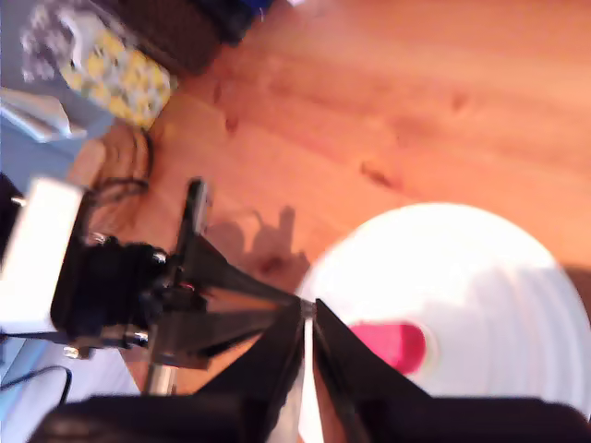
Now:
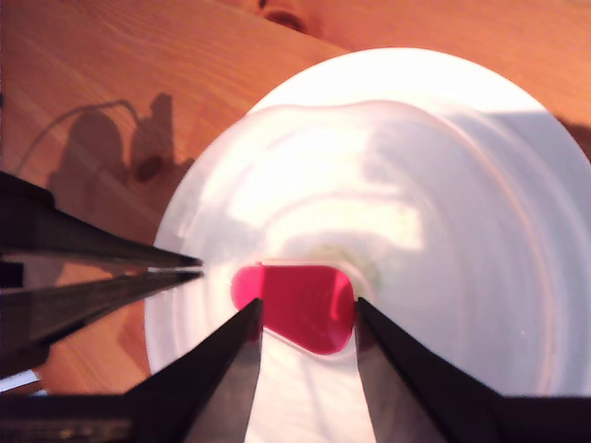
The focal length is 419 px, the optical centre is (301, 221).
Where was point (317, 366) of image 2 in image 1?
hidden
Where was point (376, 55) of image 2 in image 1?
[439, 209]
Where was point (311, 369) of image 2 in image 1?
hidden
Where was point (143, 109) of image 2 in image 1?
[270, 225]
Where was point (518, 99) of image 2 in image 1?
[527, 243]
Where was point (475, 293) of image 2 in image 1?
[504, 366]
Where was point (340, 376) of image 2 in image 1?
hidden
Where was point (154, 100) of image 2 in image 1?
[280, 220]
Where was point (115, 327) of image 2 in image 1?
hidden
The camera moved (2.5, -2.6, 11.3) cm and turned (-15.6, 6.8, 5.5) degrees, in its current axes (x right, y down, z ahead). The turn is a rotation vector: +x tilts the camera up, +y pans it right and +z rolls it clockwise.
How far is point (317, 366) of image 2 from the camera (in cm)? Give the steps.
Same point in image 1: hidden, so can't triangulate
Depth by eye ≈ 20.7 cm
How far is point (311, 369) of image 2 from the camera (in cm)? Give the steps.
Same point in image 1: hidden, so can't triangulate
Depth by eye ≈ 20.9 cm
